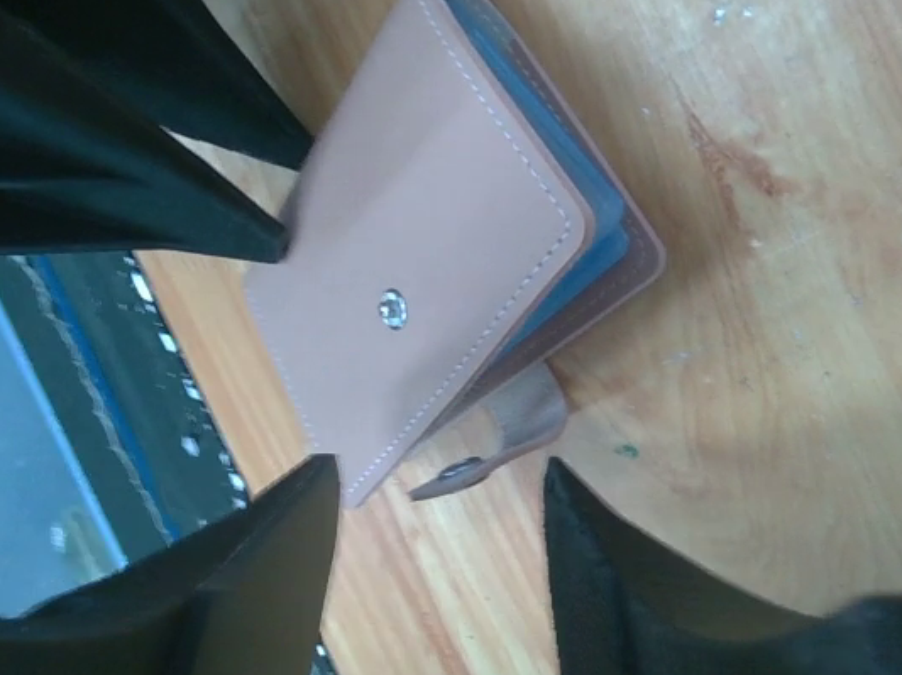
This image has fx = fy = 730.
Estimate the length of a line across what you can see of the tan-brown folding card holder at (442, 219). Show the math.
Physical size: about 7.4 cm
Edges: (301, 176), (567, 342)
Apparent size = sqrt((567 - 301)^2 + (342 - 176)^2) = 314 px
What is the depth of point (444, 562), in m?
0.22
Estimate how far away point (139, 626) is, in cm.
6.2
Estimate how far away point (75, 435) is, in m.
0.34
